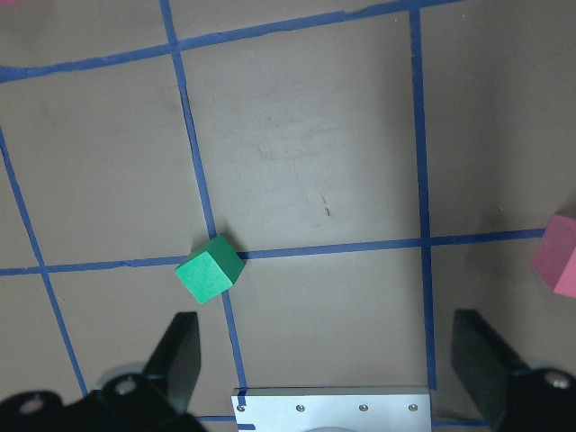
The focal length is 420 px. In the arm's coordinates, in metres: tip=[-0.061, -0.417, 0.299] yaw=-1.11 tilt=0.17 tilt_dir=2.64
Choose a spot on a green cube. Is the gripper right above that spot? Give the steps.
Green cube: pixel (212, 267)
Going straight down, the gripper lands at: (350, 167)
Error right in the picture ≈ -0.142 m
Error up in the picture ≈ -0.099 m
Picture right, in the arm's axes = (cos(yaw), sin(yaw)) = (cos(-1.11), sin(-1.11)) = (0.445, -0.896)
Picture up, in the arm's axes = (-sin(yaw), cos(yaw)) = (0.896, 0.445)
Move = error right × picture right + error up × picture up = -0.142 × (0.445, -0.896) + (-0.099) × (0.896, 0.445) = (-0.152, 0.083) m
New position = tip + move = (-0.061, -0.417) + (-0.152, 0.083) = (-0.213, -0.334) m
Distance to move = √((-0.152)² + 0.083²) = 0.173 m
Lined up (within 0.02 m)? 0.173 ≥ 0.02, so no
